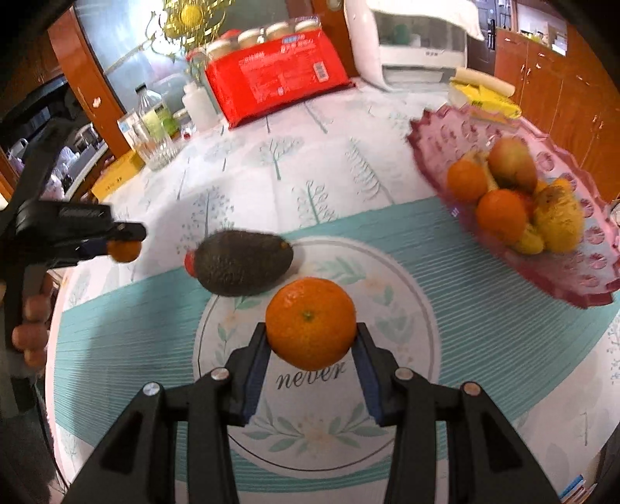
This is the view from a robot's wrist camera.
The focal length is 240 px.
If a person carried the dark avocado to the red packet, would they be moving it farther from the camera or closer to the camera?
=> Farther.
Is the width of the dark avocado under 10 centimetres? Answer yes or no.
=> Yes.
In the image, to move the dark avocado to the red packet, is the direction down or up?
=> Up.
